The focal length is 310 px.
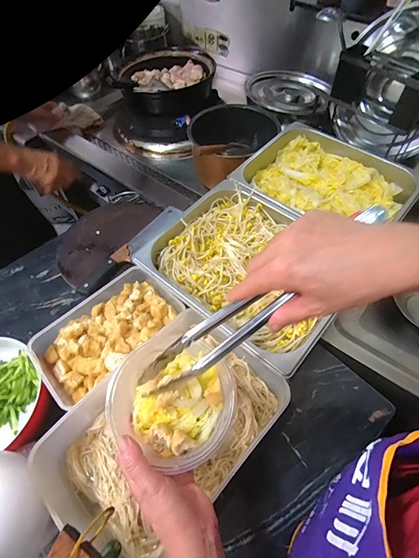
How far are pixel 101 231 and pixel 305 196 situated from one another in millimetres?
453

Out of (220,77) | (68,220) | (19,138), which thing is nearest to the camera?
(19,138)

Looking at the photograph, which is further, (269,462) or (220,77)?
(220,77)

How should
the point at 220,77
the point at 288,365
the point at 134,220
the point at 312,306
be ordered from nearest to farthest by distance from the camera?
the point at 312,306, the point at 288,365, the point at 134,220, the point at 220,77

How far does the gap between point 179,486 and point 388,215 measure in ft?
1.878

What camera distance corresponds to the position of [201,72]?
103.8 centimetres

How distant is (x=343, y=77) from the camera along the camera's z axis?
0.719 meters

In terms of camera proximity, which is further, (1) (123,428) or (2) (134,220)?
(2) (134,220)

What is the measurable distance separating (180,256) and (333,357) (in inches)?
13.05

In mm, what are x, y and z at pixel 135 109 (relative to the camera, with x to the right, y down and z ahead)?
(-238, -544, 991)

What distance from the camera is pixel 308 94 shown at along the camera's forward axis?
3.138ft

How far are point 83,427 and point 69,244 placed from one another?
387mm

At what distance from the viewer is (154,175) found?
3.104 feet

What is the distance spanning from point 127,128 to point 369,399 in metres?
1.019

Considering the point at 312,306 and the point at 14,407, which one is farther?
the point at 14,407

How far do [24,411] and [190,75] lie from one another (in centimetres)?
109.1

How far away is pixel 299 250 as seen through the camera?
8.93 inches

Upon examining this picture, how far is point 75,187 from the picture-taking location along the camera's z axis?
122.6cm

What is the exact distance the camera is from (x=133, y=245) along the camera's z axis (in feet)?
2.183

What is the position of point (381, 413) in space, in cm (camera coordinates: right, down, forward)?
(27.4, 21.5, 49.4)

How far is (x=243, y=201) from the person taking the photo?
2.021 ft

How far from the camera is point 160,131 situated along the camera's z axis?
38.83 inches

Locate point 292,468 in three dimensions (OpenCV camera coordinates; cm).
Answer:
(12.5, 28.5, 46.5)
